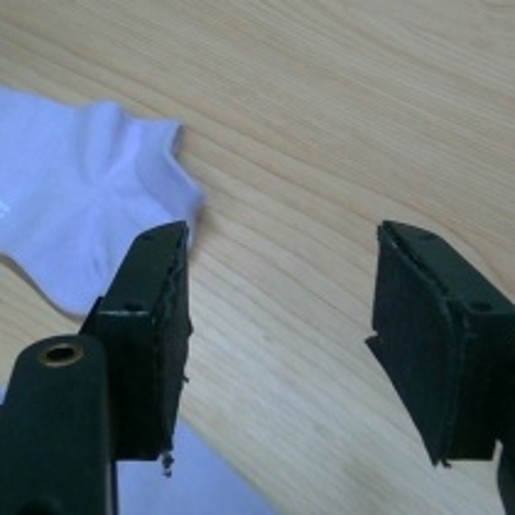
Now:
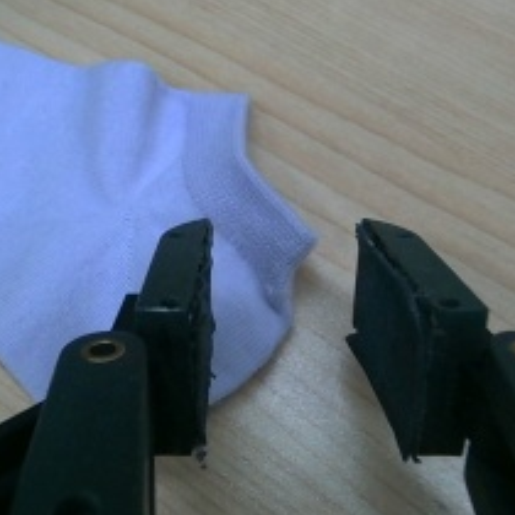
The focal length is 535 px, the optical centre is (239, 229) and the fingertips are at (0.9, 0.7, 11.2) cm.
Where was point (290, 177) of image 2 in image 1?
[204, 169]
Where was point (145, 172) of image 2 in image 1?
[113, 167]
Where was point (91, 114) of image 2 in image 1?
[82, 134]
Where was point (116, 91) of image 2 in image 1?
[97, 120]
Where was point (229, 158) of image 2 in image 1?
[162, 155]
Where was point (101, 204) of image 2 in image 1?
[86, 185]
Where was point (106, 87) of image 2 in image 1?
[91, 117]
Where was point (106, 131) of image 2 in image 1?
[90, 143]
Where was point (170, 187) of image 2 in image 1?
[127, 174]
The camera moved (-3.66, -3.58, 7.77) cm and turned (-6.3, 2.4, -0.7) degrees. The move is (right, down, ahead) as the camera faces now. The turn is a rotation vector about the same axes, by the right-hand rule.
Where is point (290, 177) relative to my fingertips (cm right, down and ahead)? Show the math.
Match in image 1: (204, 169)
Lens distortion: small
Corrected for the turn = (204, 169) rotated by (6.3, -2.4, 0.7) degrees = (182, 108)
Shift in x = 182 - 290 = -108 px
Pixels from centre = 182 - 239 = -57 px
Depth = (focal length × move right - pixels from centre × move ahead) / shift = (535 × (-3.66) - (-57) × 7.77) / (-108) = (-1958.1 - (-442.89)) / (-108) = -1515.21 / (-108) = 14.0 cm
Right of the camera = (x - centre x) × depth / focal length = (290 - 239) × 14.0 / 535 = 1.3 cm
Down from the camera = (y - centre y) × depth / focal length = (177 - 229) × 14.0 / 535 = -1.4 cm
From the fingertips = (right, down, depth) - fingertips = (1.3, -1.4, 14.0) - (0.9, 0.7, 11.2) = (0.4, -2.1, 2.8) cm
Between the fingers? no
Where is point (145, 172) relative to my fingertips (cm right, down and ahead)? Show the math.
Match in image 1: (113, 167)
Lens distortion: small
Corrected for the turn = (113, 167) rotated by (6.3, -2.4, 0.7) degrees = (88, 104)
Shift in y = 104 - 172 = -68 px
Pixels from centre = 104 - 229 = -125 px
Depth = (focal length × move down - pixels from centre × move ahead) / shift = (535 × (-3.58) - (-125) × 7.77) / (-68) = (-1915.3 - (-971.25)) / (-68) = -944.05 / (-68) = 13.9 cm
Right of the camera = (x - centre x) × depth / focal length = (145 - 239) × 13.9 / 535 = -2.4 cm
Down from the camera = (y - centre y) × depth / focal length = (172 - 229) × 13.9 / 535 = -1.5 cm
From the fingertips = (right, down, depth) - fingertips = (-2.4, -1.5, 13.9) - (0.9, 0.7, 11.2) = (-3.3, -2.2, 2.7) cm
Between the fingers? no
